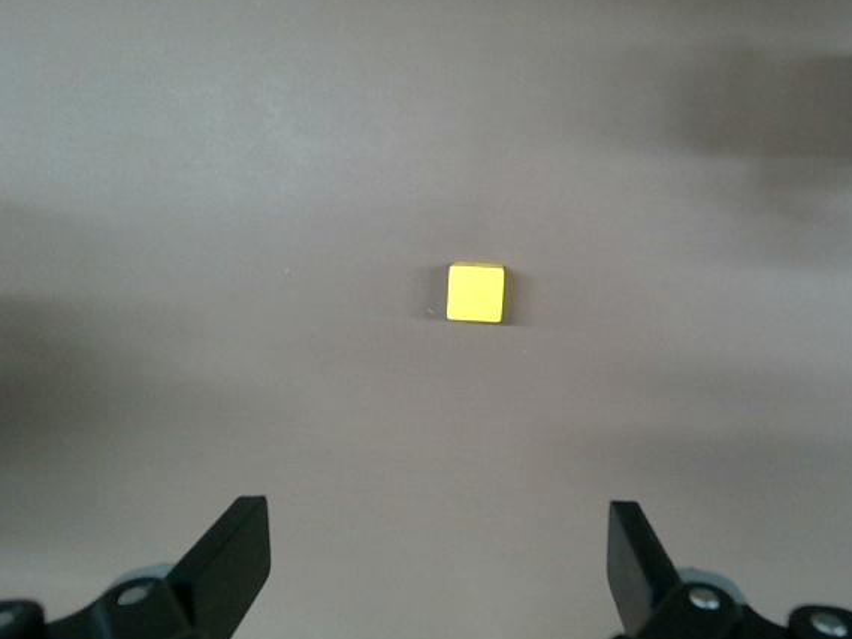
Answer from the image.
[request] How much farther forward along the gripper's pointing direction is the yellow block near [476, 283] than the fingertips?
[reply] 0.359 m.
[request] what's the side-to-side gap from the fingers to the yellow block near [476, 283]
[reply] Right: 0.009 m.
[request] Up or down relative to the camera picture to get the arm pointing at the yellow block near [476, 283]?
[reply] Up.
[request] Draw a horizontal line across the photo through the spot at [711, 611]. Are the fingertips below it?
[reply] No.
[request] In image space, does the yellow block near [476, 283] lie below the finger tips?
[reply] No.
